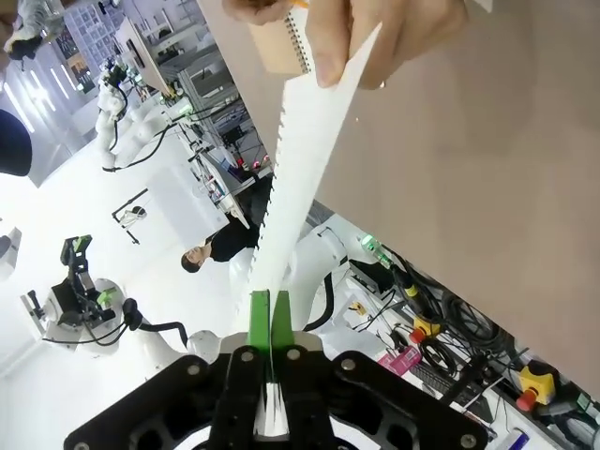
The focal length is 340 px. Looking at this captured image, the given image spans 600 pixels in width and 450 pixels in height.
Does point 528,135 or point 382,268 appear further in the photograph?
point 382,268

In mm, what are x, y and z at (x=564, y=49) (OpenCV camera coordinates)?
(168, -117, 145)

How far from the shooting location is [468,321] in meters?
0.755

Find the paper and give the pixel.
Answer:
(309,169)

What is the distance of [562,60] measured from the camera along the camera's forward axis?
0.153 meters

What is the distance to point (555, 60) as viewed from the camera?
6.20 inches

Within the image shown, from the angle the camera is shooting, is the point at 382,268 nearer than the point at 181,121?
Yes

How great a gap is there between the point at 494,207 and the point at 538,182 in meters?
0.069

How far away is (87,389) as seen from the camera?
2.494 metres

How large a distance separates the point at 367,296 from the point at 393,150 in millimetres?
864

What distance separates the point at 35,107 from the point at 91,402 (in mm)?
3660

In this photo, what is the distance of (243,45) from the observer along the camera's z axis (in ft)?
1.788

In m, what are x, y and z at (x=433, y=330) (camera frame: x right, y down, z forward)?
(0.375, 0.277, 0.887)

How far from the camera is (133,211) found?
2548mm

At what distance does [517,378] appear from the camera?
649 mm

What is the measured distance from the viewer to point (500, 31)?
0.180 meters

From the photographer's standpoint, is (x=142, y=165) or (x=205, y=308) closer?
(x=142, y=165)

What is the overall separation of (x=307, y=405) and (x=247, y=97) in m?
0.710
